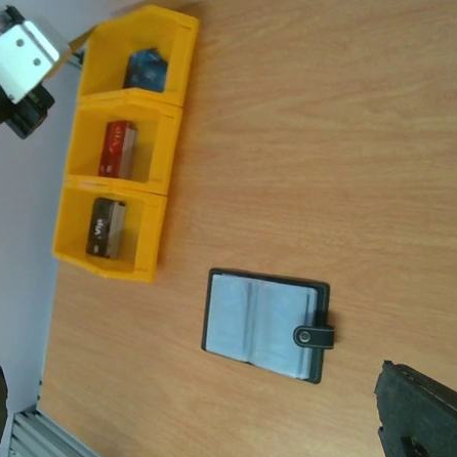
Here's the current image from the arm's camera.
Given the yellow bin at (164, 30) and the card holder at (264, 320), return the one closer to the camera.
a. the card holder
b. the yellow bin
a
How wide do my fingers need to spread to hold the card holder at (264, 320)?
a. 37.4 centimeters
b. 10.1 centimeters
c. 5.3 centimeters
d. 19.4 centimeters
b
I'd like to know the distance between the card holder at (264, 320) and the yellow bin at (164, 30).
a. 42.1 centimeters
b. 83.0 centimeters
a
